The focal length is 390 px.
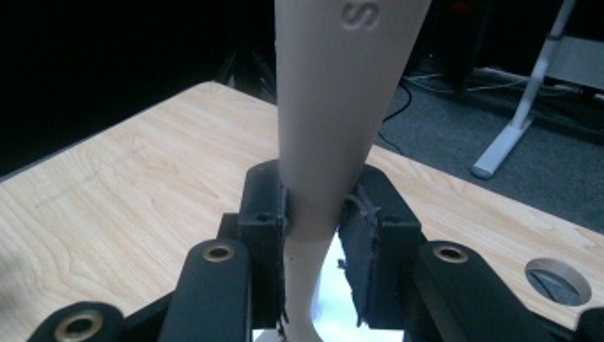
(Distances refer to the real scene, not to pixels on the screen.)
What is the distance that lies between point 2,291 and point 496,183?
4.630ft

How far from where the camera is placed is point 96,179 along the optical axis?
45.8 cm

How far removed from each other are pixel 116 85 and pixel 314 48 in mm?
1364

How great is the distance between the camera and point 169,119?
56.9 centimetres

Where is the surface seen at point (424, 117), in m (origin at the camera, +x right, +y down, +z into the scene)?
(0.525, -0.230, 1.712)

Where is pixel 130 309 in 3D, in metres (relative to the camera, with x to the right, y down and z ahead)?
(-0.150, 0.121, 0.323)

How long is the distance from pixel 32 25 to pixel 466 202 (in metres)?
1.143

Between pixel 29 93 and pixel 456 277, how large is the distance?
4.256 ft

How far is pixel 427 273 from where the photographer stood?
2.65 inches

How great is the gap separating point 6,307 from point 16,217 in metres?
0.124

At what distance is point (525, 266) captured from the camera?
36.6cm

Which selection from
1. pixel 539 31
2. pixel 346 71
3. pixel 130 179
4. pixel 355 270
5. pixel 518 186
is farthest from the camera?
pixel 539 31

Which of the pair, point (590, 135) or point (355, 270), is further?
point (590, 135)

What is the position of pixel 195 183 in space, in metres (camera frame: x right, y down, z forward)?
(-0.128, 0.015, 0.456)

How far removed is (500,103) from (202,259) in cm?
196.5

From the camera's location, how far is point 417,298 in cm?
7.4

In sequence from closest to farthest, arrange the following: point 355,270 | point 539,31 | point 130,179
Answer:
point 355,270 → point 130,179 → point 539,31

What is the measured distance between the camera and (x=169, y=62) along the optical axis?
136.7 centimetres

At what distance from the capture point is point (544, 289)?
14.52 inches

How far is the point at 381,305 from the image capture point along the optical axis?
0.265ft

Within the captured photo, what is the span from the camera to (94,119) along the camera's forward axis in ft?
4.060

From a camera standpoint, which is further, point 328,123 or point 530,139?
point 530,139

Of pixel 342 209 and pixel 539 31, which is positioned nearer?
pixel 342 209
